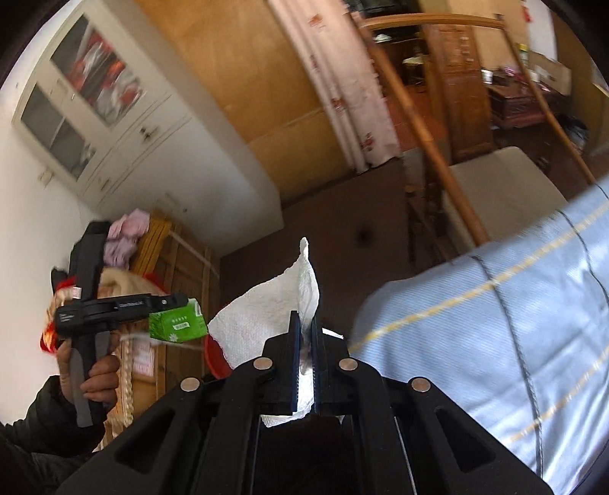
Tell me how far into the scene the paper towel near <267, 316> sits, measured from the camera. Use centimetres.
About 13.7 cm
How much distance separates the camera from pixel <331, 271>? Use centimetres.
About 118.7 cm
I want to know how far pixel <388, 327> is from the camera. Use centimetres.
About 20.3 cm
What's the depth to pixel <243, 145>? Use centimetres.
About 124.8 cm
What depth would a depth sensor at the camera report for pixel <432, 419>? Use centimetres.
About 4.9 cm
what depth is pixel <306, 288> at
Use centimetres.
About 12.6 cm
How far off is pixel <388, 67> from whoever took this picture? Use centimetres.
About 35.6 cm
